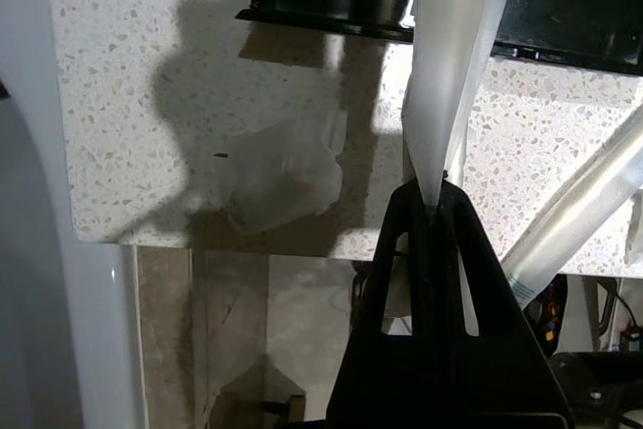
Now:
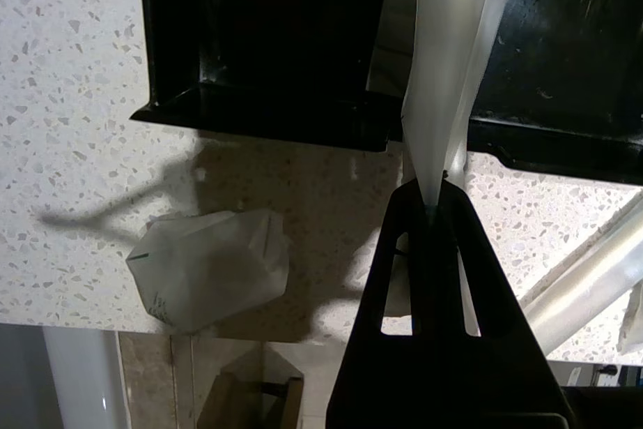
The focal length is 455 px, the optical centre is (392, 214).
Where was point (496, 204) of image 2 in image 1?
[516, 122]
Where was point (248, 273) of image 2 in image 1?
[312, 172]
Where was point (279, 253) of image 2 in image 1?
[335, 161]
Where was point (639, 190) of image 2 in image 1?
[635, 107]
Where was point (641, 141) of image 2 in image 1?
[634, 59]
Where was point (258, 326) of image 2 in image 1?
[310, 240]
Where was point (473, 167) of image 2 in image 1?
[496, 85]
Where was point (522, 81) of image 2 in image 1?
[535, 8]
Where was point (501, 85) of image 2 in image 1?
[519, 11]
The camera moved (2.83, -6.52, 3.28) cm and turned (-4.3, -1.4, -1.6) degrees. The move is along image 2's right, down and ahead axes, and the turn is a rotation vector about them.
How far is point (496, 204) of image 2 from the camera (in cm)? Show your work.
In image 1: (516, 122)
Lens distortion: small
Corrected for the turn = (516, 122) rotated by (4.3, 1.4, 1.6) degrees = (533, 89)
Disparity in y = 89 - 204 = -115 px
Pixels from centre = 89 - 214 = -125 px
Depth = (focal length · move down - pixels from centre · move ahead) / disparity = (455 · (-6.52) - (-125) · 3.28) / (-115) = (-2966.6 - (-410)) / (-115) = -2556.6 / (-115) = 22.2 cm
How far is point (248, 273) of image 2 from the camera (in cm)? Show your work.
In image 1: (312, 172)
Lens distortion: small
Corrected for the turn = (312, 172) rotated by (4.3, 1.4, 1.6) degrees = (324, 135)
Disparity in y = 135 - 273 = -138 px
Pixels from centre = 135 - 214 = -79 px
Depth = (focal length · move down - pixels from centre · move ahead) / disparity = (455 · (-6.52) - (-79) · 3.28) / (-138) = (-2966.6 - (-259.12)) / (-138) = -2707.48 / (-138) = 19.6 cm
